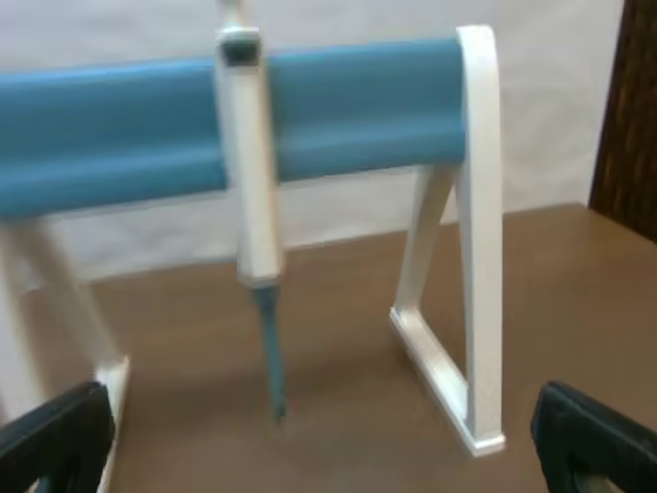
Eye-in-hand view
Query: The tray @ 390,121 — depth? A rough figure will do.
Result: I can't find the tray in this picture.
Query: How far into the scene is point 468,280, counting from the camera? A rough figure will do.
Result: about 0.29 m
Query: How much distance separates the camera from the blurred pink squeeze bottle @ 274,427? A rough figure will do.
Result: I don't see a blurred pink squeeze bottle.
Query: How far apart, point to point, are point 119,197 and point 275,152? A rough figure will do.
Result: about 0.09 m
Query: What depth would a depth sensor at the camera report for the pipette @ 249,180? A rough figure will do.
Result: about 0.23 m
